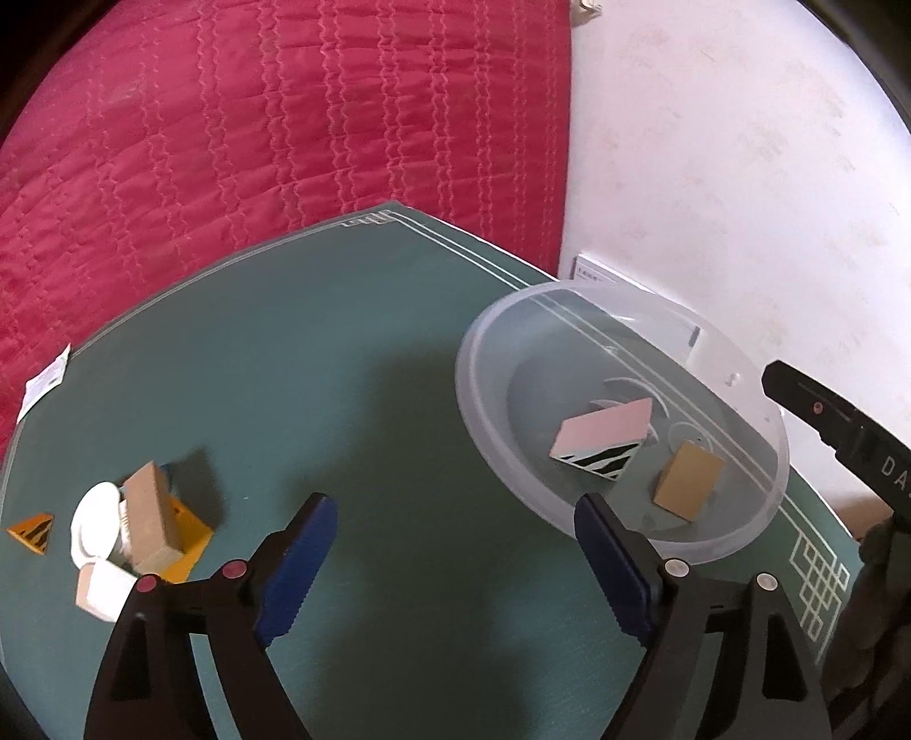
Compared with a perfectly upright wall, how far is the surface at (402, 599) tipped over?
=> Around 90 degrees.
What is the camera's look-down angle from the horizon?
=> Around 42 degrees.
